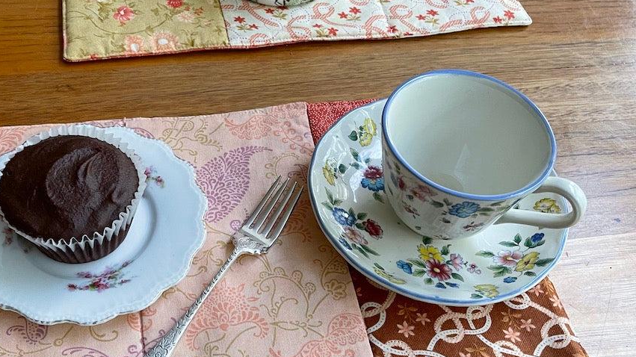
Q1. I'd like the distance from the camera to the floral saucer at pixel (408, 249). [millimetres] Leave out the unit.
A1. 690

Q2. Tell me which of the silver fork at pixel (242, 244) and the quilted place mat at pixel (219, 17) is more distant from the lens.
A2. quilted place mat

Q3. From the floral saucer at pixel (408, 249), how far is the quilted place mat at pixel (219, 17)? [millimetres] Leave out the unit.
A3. 253

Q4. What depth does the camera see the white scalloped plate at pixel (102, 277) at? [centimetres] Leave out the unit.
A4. 65.9

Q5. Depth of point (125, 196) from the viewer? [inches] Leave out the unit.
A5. 26.1

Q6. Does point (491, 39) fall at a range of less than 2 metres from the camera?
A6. yes

